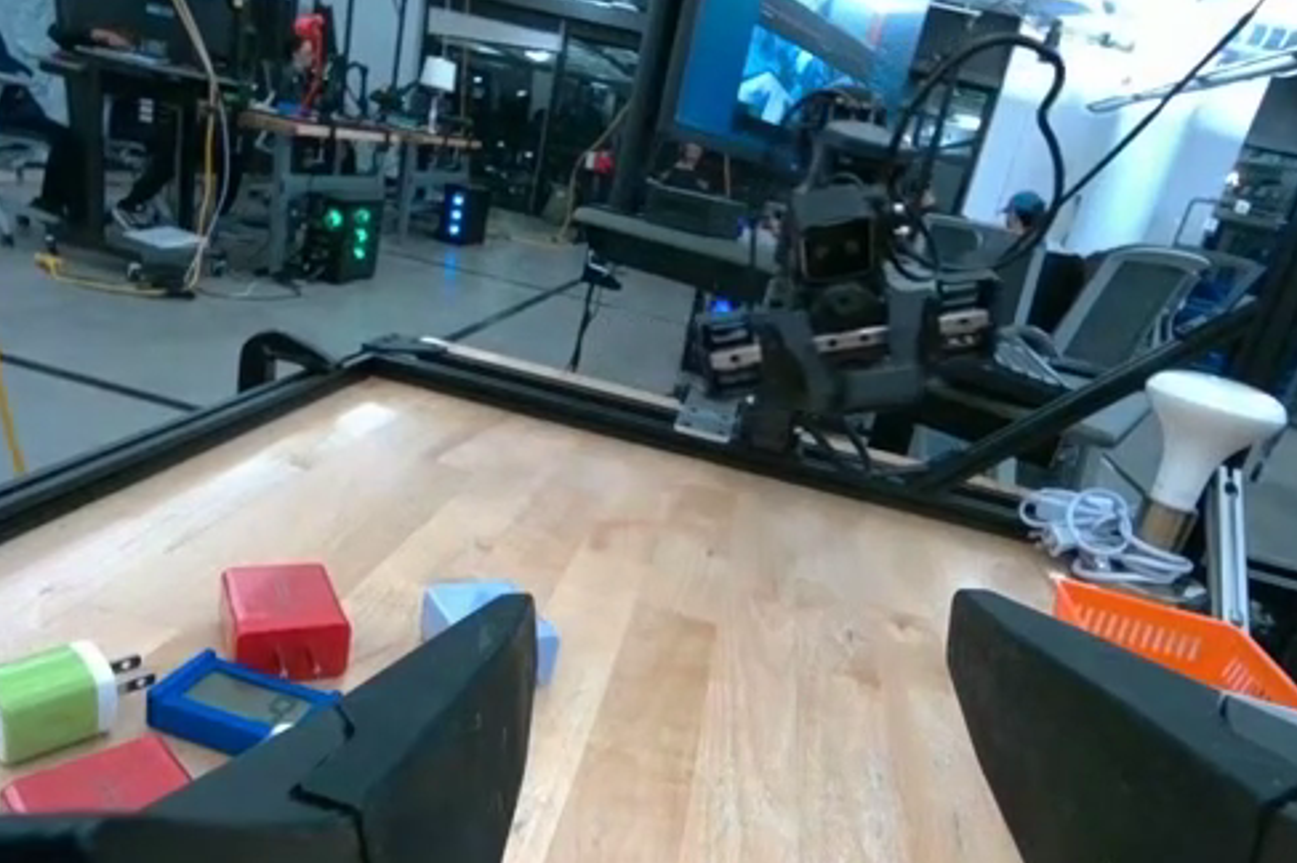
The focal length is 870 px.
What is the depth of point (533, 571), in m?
0.508
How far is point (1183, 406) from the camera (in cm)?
62.5
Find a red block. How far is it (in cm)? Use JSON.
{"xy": [283, 616], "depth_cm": 36.6}
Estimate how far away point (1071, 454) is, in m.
0.859
